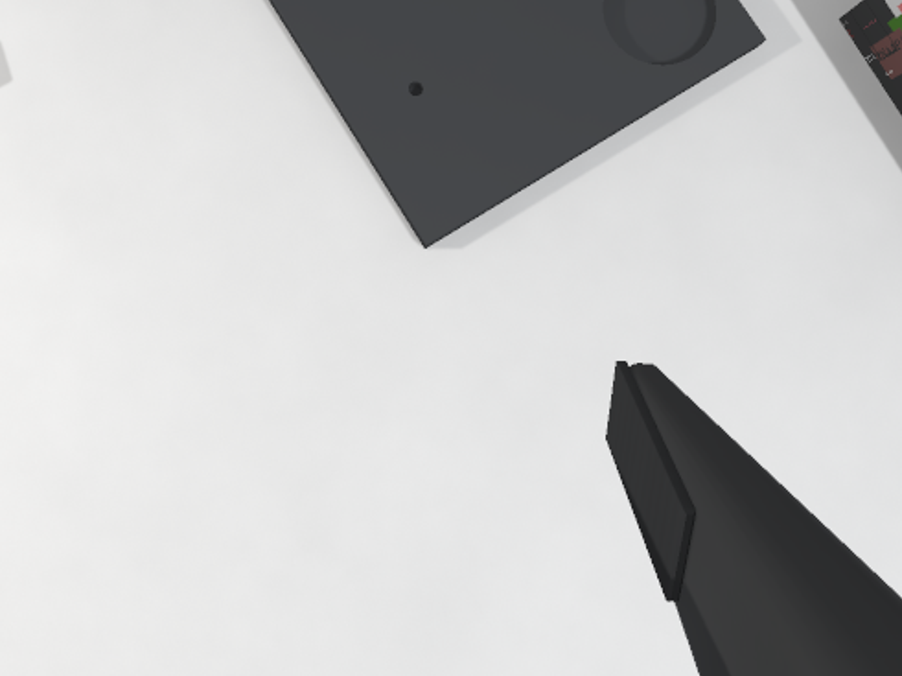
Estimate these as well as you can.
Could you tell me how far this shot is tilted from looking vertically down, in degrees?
7°.
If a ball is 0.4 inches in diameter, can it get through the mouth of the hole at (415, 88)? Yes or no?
No.
